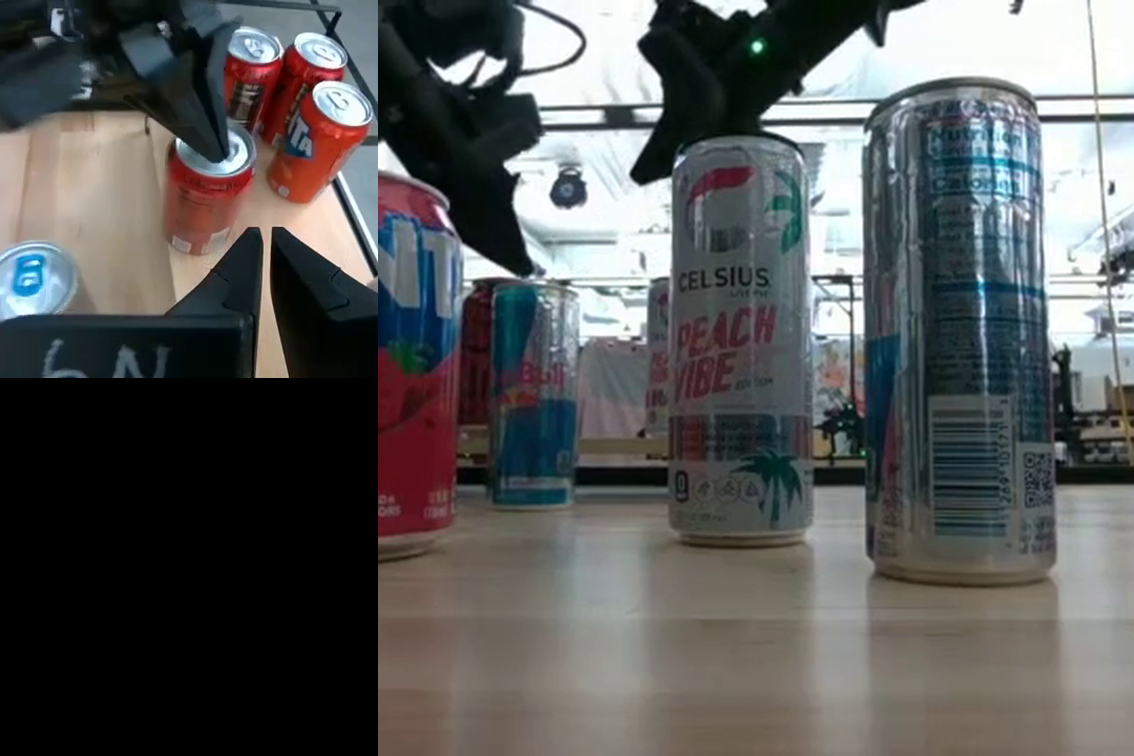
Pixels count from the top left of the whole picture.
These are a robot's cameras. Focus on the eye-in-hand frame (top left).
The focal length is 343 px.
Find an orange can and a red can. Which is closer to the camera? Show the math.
Orange can: pixel (316, 142), depth: about 29.1 cm
Red can: pixel (207, 199), depth: about 22.9 cm
Compare the depths: 22.9 < 29.1
Closer to the camera: red can
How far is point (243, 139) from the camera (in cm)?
24.3
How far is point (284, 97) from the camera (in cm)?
34.5
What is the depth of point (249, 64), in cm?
29.7
